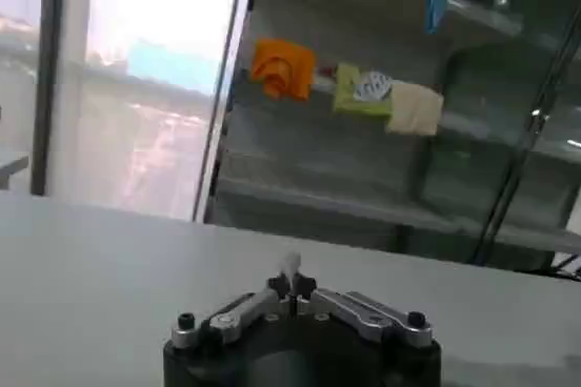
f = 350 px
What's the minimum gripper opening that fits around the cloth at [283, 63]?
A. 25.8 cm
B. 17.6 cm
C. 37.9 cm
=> B
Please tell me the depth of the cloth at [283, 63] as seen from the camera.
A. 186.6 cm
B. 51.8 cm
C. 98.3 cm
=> C
